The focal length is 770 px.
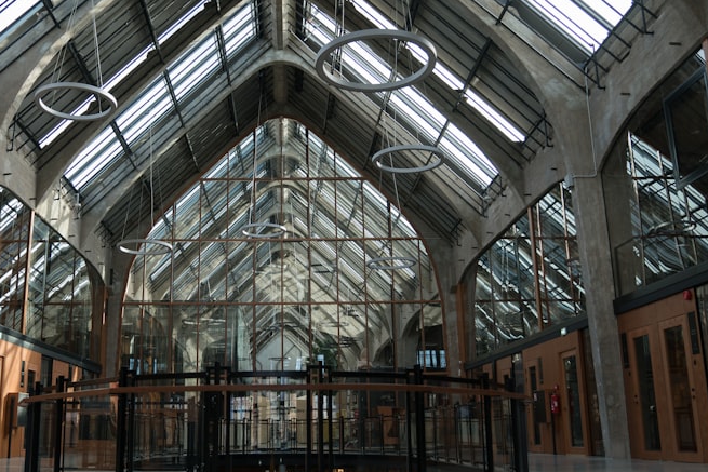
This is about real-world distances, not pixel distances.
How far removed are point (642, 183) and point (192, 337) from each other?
2416 cm

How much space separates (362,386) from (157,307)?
103 feet

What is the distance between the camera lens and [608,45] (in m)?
22.3

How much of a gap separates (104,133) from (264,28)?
371 inches

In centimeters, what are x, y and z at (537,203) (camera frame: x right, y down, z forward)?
(664, -118, 2883)

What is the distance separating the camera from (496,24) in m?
23.7

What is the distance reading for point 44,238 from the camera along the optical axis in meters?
29.9

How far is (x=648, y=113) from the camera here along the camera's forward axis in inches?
825

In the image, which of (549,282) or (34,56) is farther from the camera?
(549,282)

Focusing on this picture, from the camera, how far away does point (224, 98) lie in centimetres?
3609

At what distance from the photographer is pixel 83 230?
34.6 metres

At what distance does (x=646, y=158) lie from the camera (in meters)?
21.2

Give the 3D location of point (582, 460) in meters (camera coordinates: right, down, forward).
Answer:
(5.93, 5.88, 20.83)

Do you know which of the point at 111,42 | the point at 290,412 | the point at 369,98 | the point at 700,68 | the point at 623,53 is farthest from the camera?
the point at 369,98

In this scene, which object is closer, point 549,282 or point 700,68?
point 700,68

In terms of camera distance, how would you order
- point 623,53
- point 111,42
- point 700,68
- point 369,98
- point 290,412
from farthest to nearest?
point 369,98, point 111,42, point 623,53, point 700,68, point 290,412

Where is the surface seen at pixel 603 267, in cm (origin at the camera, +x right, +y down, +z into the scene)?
(714, 90, 2294)

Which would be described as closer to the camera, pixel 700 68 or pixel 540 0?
pixel 700 68

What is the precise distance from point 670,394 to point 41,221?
22.5 m

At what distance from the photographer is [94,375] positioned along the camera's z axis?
3645cm

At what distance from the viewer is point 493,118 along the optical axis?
2921cm

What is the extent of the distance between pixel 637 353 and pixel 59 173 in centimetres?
2060

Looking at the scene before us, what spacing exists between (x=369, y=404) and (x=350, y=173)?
3125 cm
